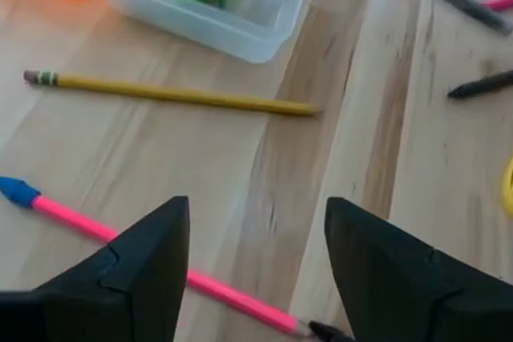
Q1. Along the tool's pointing axis, how far past the tip is the blue cap at pixel (x=17, y=191) (cm)? Digits only.
A1. 9

Q2. Tell me the sideways offset of the blue cap at pixel (x=17, y=191) relative to the end effector. Use cm.
A2. left 12

